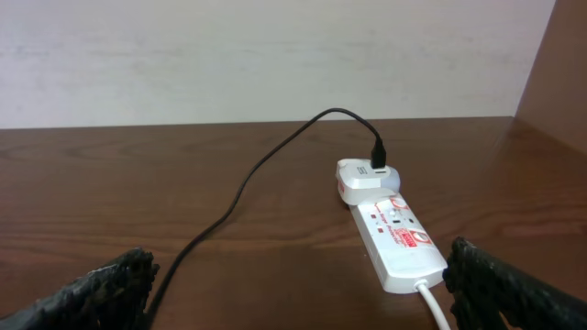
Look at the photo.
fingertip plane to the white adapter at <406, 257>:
15 cm
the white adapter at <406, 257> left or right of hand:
Right
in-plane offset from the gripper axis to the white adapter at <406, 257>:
11 cm right, then 13 cm down
